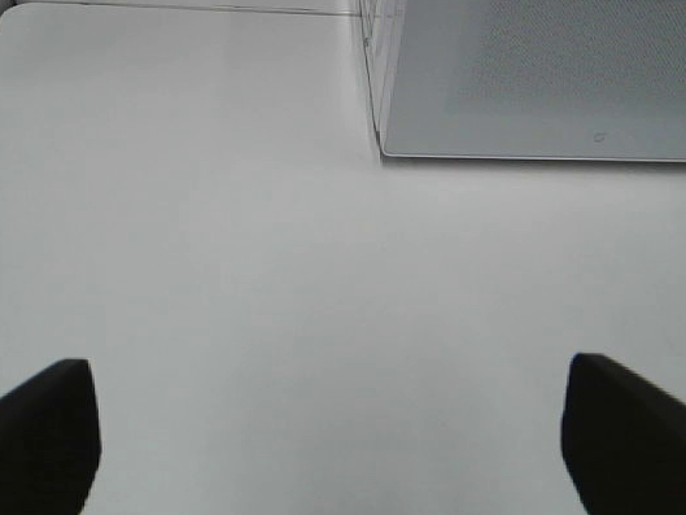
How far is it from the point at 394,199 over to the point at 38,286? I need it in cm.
26.9 centimeters
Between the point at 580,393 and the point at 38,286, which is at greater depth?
That would be the point at 38,286.
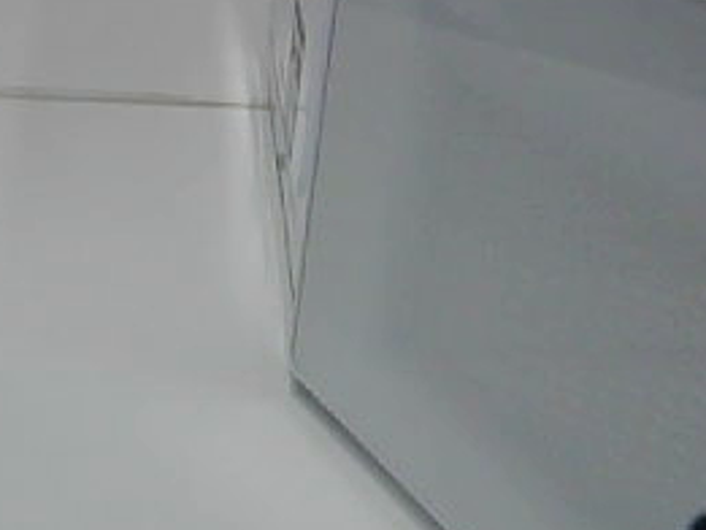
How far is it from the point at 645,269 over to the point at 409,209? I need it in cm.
10.5 centimeters
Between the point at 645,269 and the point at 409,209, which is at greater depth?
That would be the point at 409,209.
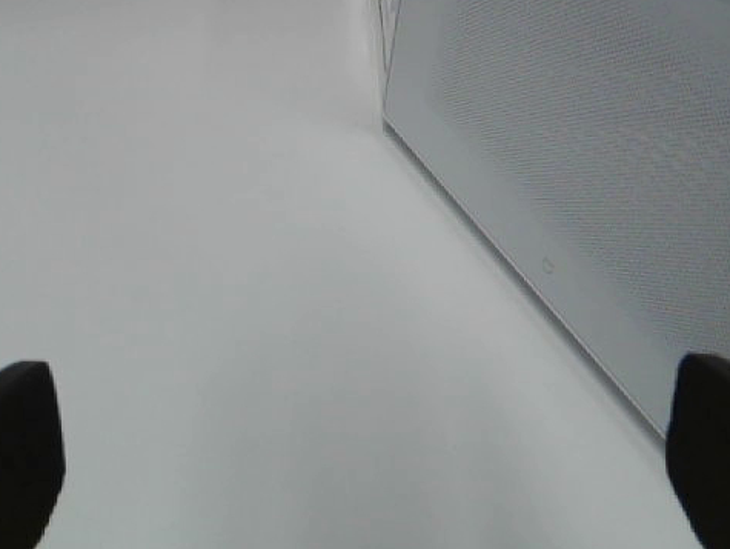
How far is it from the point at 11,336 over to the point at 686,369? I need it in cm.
36.3 centimeters
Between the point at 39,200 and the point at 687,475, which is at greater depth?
That would be the point at 39,200.
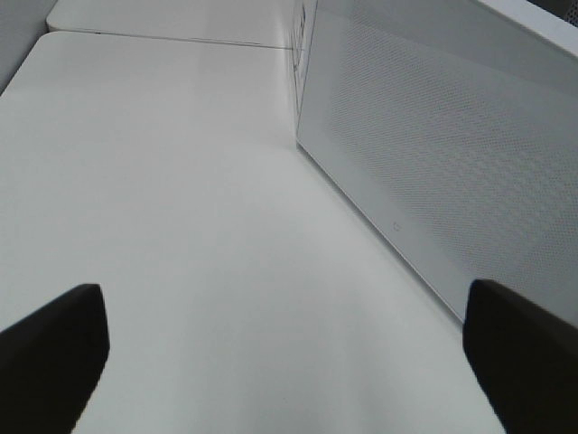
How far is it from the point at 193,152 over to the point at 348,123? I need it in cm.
18.7 centimeters
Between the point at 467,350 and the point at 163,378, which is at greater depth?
That would be the point at 163,378.
